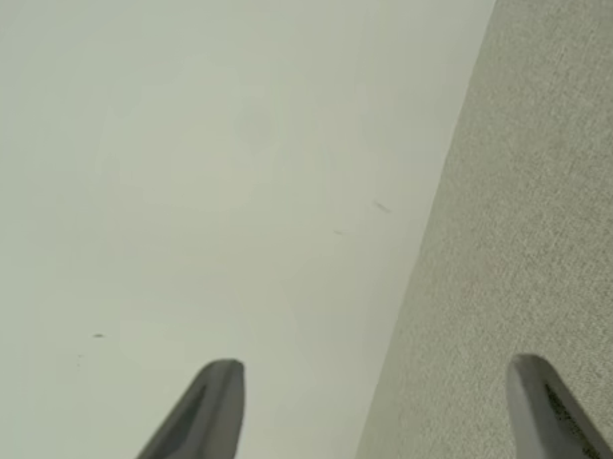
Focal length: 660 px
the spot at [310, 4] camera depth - 22.5 inches
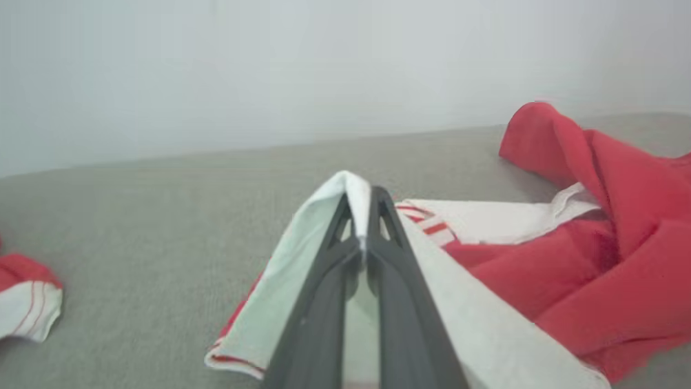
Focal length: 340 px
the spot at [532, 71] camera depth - 22.5 inches
